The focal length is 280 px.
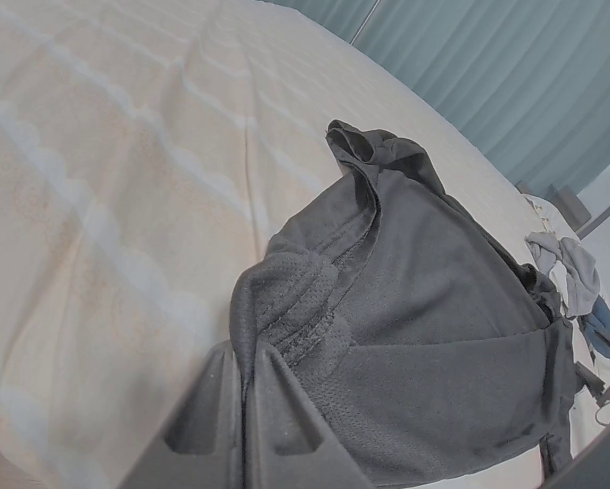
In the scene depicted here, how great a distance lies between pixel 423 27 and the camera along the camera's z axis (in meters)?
1.150

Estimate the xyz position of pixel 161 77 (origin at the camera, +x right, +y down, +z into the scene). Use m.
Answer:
(-0.112, -0.135, 0.177)

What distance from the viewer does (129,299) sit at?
94 millimetres

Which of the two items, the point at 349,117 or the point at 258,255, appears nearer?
the point at 258,255

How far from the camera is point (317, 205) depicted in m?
0.186

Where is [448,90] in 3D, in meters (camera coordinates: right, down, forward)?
(0.825, -0.794, 1.323)

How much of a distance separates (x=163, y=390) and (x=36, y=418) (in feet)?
0.152

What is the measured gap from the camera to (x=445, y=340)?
7.57 inches

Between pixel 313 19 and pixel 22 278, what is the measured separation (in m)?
1.727

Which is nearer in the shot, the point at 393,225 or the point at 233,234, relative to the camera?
the point at 233,234

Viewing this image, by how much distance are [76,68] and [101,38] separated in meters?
0.072

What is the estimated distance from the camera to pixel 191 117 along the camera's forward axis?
17.3cm

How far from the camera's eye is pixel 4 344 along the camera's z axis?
2.26 inches

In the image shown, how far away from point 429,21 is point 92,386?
1.736 meters

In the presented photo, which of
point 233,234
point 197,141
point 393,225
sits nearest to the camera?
point 233,234

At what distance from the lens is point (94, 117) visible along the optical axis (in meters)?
0.122

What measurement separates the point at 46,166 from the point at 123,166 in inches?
1.59

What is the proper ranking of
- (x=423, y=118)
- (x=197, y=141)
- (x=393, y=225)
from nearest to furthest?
(x=197, y=141) → (x=393, y=225) → (x=423, y=118)

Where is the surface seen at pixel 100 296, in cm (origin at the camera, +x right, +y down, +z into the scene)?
(-7.6, 2.2, 8.7)

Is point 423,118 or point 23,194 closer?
point 23,194

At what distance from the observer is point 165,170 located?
0.136m

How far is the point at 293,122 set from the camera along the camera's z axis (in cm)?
25.5

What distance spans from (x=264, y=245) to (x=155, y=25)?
304 mm
